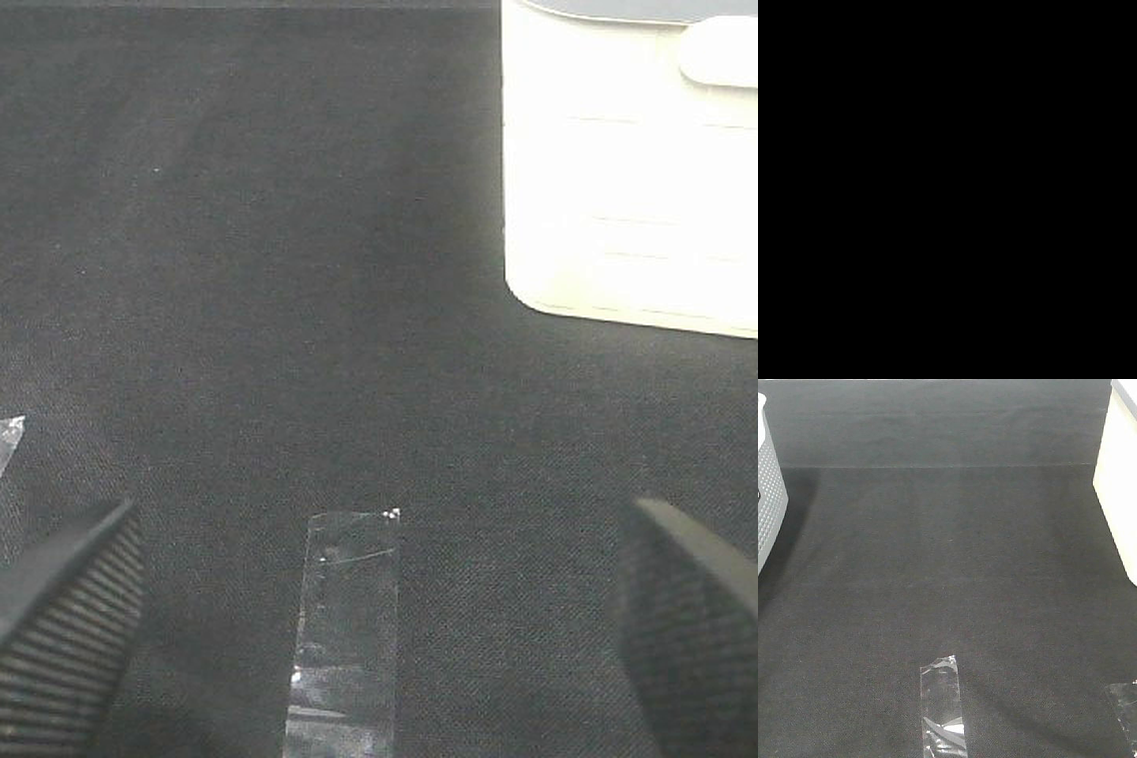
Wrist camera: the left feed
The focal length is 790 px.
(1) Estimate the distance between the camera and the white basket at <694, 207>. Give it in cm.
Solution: Depth: 37.5 cm.
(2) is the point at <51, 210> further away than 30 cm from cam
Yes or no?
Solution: Yes
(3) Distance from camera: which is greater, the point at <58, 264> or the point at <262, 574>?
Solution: Looks like the point at <58, 264>.
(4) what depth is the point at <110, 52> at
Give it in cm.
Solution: Looks like 66.6 cm.
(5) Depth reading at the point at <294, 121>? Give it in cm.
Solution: The depth is 59.6 cm.
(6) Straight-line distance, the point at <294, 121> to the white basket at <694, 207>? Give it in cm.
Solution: roughly 32.7 cm
